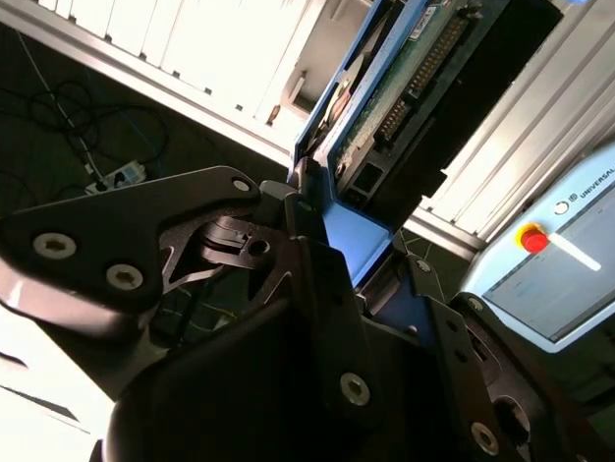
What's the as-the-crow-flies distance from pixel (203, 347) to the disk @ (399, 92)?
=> ~95 mm.
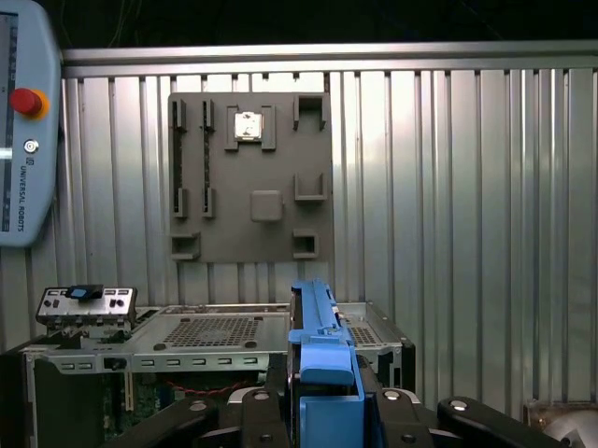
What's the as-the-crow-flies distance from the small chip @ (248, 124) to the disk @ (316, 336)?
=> ~371 mm.
